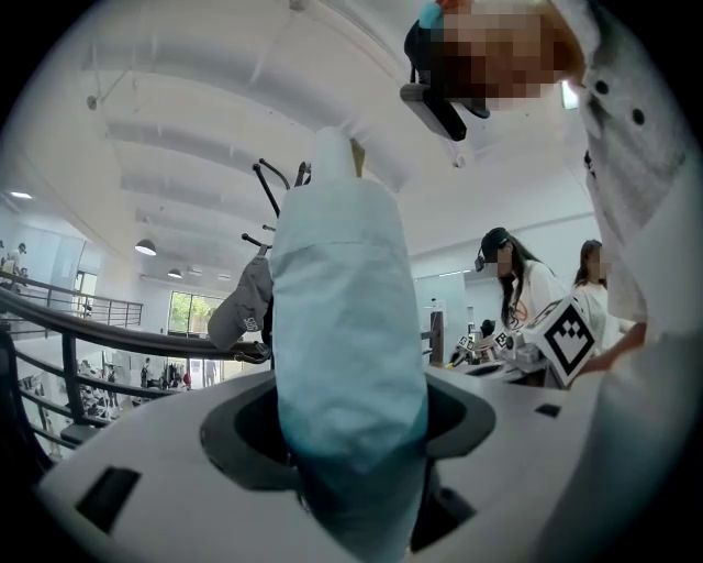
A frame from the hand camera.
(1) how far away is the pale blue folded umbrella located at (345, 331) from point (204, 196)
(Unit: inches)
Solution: 179.4
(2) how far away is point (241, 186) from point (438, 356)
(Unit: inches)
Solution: 176.9
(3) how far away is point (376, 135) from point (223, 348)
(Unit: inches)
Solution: 110.0
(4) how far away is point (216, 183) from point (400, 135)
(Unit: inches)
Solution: 134.1
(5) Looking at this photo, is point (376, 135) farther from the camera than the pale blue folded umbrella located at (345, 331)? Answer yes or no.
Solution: yes
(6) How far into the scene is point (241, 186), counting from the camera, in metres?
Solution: 2.675
